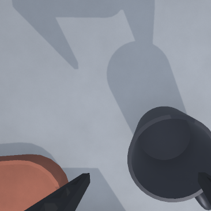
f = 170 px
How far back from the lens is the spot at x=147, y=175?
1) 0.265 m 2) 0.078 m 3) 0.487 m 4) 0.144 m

4) 0.144 m

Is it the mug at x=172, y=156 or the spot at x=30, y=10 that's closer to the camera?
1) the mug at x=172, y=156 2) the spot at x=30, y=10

1) the mug at x=172, y=156

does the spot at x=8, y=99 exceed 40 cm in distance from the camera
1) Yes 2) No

2) No

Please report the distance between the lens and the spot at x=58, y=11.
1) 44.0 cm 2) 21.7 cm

2) 21.7 cm

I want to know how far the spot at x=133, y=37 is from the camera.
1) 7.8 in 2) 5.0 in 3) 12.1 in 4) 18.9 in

1) 7.8 in

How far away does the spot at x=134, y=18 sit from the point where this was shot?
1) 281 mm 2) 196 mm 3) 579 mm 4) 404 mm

2) 196 mm

